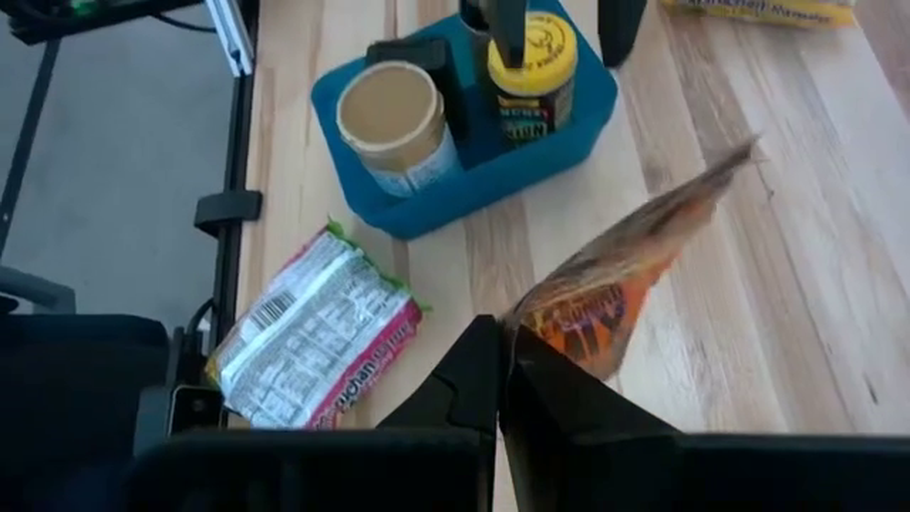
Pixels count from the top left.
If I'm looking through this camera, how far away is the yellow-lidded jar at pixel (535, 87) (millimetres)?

254 millimetres

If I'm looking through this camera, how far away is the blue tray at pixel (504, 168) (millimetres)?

299 millimetres

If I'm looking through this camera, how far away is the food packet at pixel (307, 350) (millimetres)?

287 millimetres

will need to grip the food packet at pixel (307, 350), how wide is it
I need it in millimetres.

121 millimetres

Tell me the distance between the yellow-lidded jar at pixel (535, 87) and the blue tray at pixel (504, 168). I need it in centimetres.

5.9 centimetres

